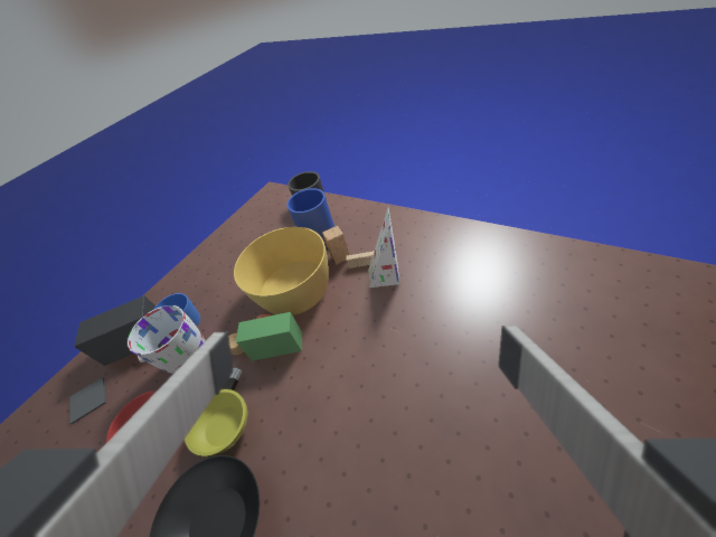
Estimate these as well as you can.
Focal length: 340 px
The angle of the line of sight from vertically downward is 44°.
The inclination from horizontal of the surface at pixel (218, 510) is 0°.
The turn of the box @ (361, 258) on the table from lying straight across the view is 2°.
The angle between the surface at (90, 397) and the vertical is 90°.
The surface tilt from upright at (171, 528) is 48°.
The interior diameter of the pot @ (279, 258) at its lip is 148mm.
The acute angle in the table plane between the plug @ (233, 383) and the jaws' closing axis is 75°.
